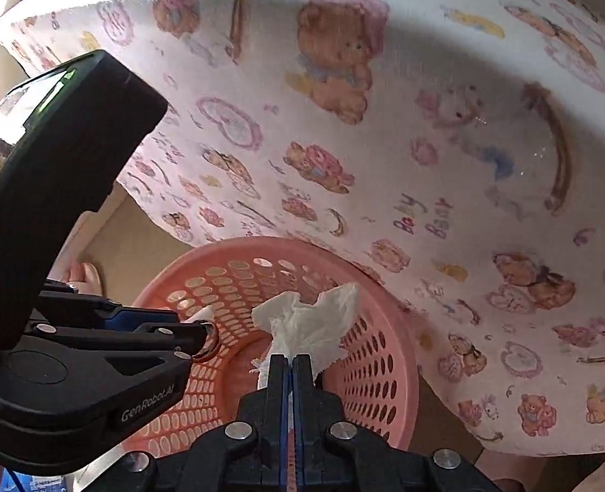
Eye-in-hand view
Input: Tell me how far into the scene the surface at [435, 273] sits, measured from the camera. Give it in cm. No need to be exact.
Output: 17cm
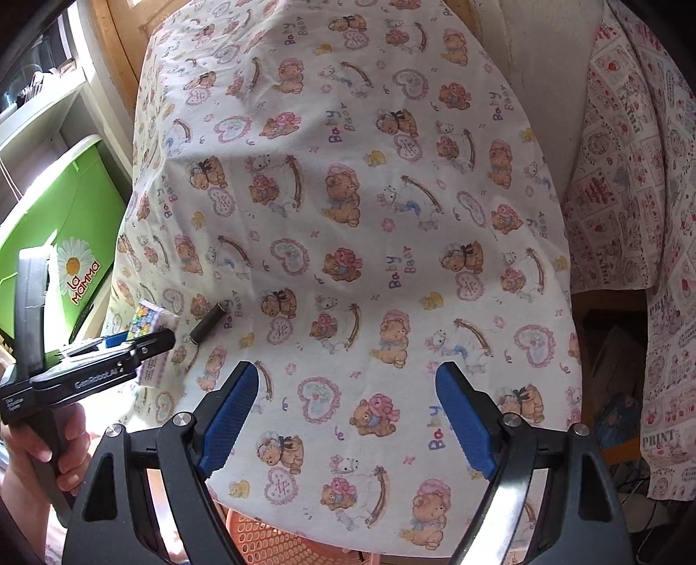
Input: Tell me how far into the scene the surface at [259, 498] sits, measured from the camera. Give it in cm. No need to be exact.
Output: 14cm
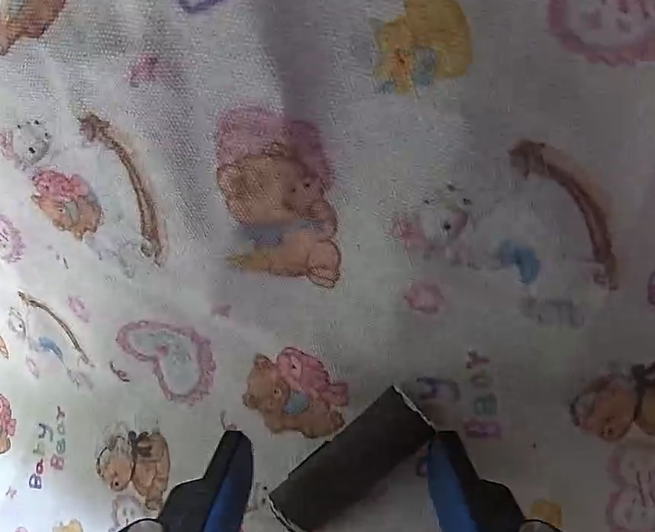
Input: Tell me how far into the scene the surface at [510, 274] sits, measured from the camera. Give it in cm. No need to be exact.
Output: 10cm
